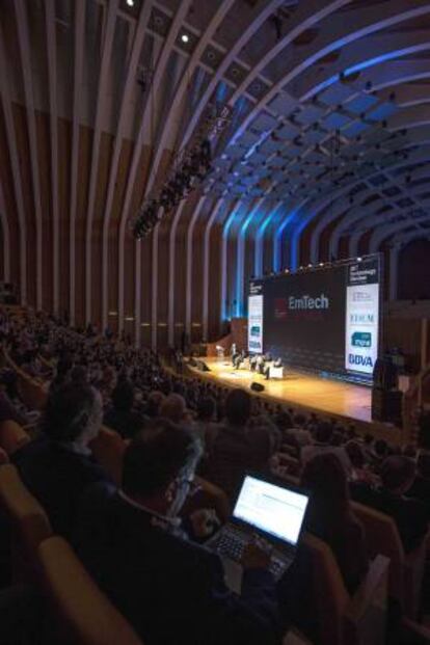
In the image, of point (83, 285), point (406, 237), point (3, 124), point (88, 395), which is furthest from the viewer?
point (406, 237)

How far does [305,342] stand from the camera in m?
14.5

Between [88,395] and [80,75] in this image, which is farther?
[80,75]

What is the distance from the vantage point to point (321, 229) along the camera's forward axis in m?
23.7

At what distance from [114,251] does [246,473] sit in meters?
18.3

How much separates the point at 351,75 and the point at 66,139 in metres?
9.25

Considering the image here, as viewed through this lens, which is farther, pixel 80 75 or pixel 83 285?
pixel 83 285

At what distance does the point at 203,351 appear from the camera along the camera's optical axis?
20078 millimetres

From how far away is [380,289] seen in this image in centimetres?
1036

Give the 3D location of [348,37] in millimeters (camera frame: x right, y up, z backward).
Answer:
(2875, 6131, -10328)

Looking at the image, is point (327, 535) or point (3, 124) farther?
point (3, 124)

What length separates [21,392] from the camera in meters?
6.68

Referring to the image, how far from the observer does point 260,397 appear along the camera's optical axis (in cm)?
1047

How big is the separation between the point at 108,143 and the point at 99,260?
15.6ft

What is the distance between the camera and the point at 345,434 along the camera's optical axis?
619 cm

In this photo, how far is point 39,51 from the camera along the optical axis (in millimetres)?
13781

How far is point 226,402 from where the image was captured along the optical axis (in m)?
3.27

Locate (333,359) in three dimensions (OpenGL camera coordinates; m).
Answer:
(3.23, -1.02, -13.04)

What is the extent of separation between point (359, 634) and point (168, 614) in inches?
48.3

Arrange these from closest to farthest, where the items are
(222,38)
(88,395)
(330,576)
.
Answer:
(330,576), (88,395), (222,38)

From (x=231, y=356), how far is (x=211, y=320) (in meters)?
2.63

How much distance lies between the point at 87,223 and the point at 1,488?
57.3 ft

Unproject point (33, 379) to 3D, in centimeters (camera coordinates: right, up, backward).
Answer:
(-260, -82, -687)
